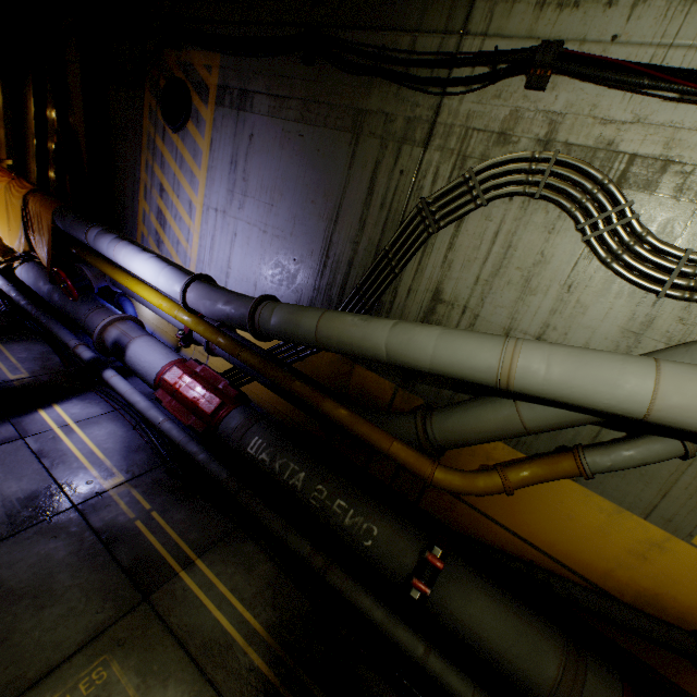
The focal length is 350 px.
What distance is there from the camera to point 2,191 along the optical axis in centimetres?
786

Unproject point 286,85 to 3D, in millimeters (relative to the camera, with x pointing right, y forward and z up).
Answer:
(-885, 5012, 3782)

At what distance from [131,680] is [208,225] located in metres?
6.17

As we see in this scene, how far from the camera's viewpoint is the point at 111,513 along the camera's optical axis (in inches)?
163

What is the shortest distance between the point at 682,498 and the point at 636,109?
374cm

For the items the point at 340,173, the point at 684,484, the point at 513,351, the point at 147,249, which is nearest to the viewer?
the point at 513,351

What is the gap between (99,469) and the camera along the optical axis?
463 centimetres

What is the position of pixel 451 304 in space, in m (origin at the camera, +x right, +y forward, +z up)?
(1.28, 4.33, 0.55)

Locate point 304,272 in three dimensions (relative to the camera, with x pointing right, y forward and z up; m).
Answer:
(-0.69, 5.45, 1.18)

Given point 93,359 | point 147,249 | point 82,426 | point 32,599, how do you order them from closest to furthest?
point 32,599
point 82,426
point 147,249
point 93,359

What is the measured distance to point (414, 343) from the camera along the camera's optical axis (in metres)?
3.39

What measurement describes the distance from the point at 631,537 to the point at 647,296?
2577mm

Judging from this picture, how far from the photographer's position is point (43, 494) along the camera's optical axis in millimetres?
4117

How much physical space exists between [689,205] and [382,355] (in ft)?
9.92

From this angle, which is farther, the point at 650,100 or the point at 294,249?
the point at 294,249

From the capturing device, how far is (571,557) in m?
4.12

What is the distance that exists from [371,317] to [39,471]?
457 centimetres

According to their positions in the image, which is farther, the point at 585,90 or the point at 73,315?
the point at 73,315

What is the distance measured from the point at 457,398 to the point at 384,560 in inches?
83.0

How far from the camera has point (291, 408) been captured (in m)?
6.12

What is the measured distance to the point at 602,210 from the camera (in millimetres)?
3350

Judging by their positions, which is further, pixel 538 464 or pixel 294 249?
pixel 294 249

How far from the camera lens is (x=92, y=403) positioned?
18.7ft
